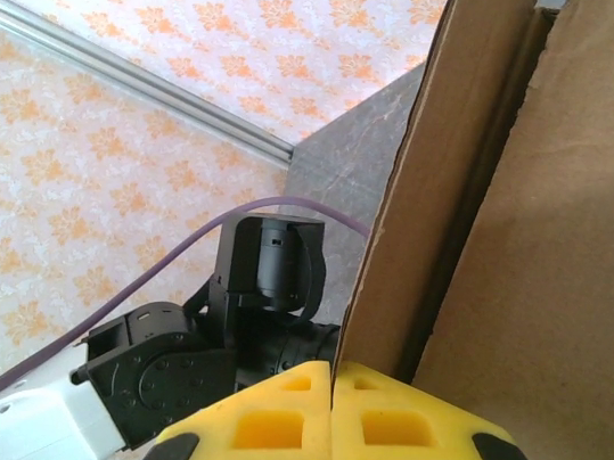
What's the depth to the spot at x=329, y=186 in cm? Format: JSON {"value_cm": 62.3}
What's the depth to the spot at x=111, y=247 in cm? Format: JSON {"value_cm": 69.7}
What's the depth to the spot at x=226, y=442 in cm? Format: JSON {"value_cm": 6.4}
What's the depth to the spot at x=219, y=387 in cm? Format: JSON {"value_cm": 27.5}
